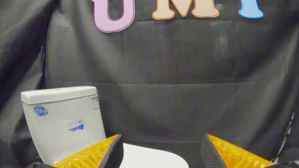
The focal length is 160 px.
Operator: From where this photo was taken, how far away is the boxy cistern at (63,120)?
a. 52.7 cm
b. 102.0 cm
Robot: a. 52.7 cm
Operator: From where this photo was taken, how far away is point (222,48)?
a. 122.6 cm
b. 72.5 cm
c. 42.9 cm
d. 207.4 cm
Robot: b. 72.5 cm
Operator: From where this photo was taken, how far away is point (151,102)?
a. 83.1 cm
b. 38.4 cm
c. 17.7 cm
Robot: a. 83.1 cm
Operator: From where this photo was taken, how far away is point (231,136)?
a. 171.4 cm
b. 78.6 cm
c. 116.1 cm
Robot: b. 78.6 cm
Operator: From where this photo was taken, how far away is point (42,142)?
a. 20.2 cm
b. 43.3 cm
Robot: b. 43.3 cm
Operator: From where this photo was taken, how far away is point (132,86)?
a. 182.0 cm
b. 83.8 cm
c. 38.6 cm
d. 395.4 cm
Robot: b. 83.8 cm
